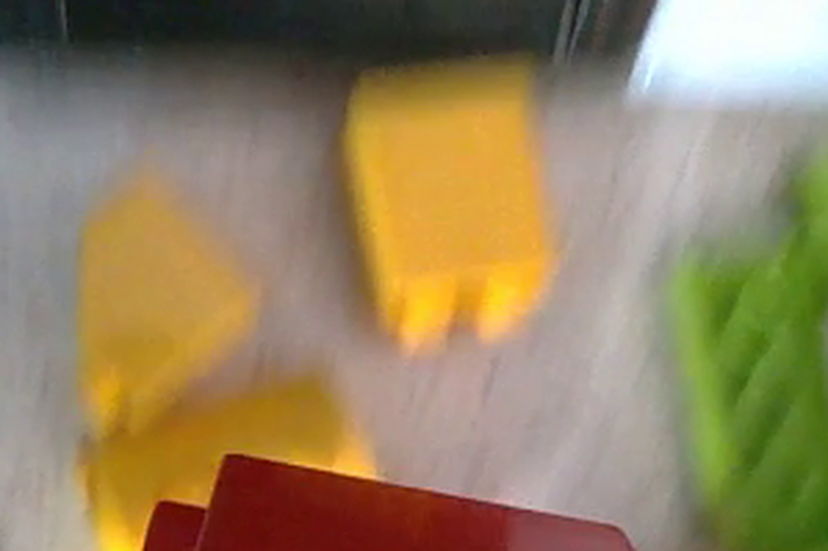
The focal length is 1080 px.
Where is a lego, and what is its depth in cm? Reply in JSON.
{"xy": [441, 137], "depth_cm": 19.5}
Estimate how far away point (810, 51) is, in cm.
21.0
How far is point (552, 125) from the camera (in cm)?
23.4
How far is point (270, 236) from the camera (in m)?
0.22
